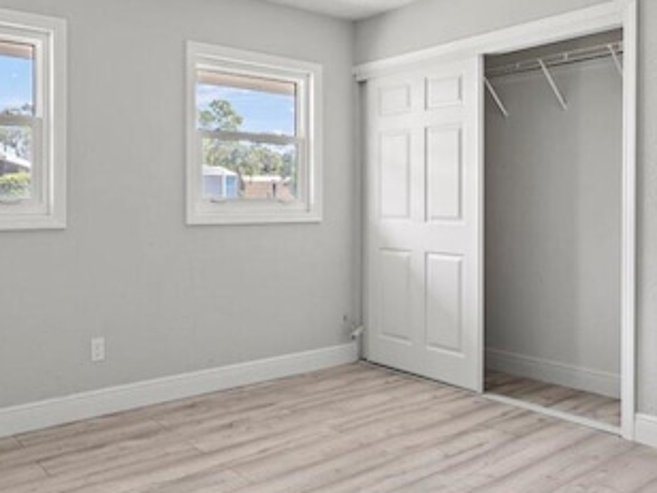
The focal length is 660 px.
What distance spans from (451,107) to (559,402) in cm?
198

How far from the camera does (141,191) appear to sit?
385 cm

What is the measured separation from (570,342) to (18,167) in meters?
3.69

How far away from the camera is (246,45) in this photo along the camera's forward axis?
432 centimetres

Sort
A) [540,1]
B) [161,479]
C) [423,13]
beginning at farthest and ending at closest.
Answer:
[423,13]
[540,1]
[161,479]

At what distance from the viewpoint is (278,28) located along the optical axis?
177 inches

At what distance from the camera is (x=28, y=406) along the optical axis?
11.3 ft

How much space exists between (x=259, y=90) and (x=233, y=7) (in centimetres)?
59

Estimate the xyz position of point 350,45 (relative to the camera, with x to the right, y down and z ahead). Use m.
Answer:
(0.16, -1.54, 4.96)

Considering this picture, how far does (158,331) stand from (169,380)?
31 cm

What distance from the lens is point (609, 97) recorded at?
429 centimetres

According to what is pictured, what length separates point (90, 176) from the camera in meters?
3.63

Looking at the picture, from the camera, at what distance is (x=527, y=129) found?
475 cm

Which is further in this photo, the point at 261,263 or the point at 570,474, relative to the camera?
the point at 261,263

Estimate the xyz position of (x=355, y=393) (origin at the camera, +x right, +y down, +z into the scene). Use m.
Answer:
(0.16, 0.93, 4.29)

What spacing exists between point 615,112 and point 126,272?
320 centimetres

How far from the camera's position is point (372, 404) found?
4.08 meters

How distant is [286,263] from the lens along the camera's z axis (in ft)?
15.1

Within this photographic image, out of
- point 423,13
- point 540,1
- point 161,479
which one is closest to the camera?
point 161,479

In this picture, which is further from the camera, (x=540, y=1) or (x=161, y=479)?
(x=540, y=1)

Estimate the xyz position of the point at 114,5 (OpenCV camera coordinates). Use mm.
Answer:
(-1257, -1410, 3672)

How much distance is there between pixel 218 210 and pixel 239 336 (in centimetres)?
85

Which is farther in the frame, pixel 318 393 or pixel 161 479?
pixel 318 393
